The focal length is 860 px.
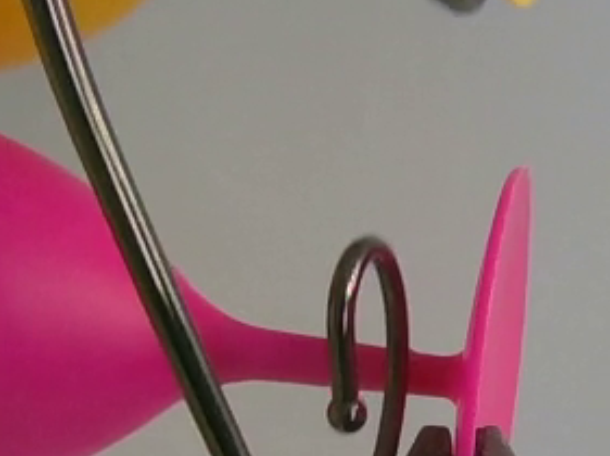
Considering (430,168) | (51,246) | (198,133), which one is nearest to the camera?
(51,246)

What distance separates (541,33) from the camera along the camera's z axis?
1.268 feet

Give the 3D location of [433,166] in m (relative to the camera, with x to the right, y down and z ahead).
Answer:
(0.059, -0.028, 0.396)

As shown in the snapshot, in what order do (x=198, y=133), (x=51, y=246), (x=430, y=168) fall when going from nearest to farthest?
(x=51, y=246) → (x=430, y=168) → (x=198, y=133)

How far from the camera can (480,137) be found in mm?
390

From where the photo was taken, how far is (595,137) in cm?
37.1

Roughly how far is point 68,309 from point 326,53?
29.6cm

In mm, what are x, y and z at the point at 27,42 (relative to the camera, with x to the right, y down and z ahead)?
(-57, -38, 200)

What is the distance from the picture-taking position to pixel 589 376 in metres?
0.356

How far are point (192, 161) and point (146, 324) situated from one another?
292 millimetres

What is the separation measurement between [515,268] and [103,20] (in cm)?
10.6

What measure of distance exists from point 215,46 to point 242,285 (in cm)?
11.8

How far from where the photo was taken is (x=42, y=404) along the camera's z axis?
0.147 meters

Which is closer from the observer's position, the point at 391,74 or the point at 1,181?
the point at 1,181

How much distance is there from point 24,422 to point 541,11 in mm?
313

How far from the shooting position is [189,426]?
423mm

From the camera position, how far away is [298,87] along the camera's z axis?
426mm

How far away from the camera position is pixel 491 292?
0.134m

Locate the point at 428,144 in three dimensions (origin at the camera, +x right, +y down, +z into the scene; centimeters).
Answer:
(5.7, -3.8, 39.9)

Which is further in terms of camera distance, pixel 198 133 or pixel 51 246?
pixel 198 133

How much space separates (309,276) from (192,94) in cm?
10.9

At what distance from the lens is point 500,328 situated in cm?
14.7
